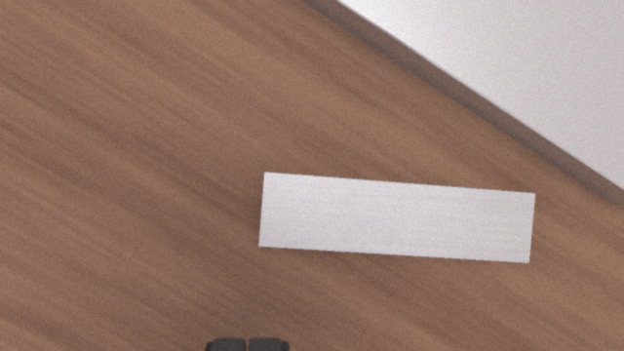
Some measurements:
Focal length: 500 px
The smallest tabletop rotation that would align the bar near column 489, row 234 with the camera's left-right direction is 5°.
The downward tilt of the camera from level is 84°.
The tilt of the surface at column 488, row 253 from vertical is 90°.
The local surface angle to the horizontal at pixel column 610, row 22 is 0°.
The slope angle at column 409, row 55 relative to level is 90°.
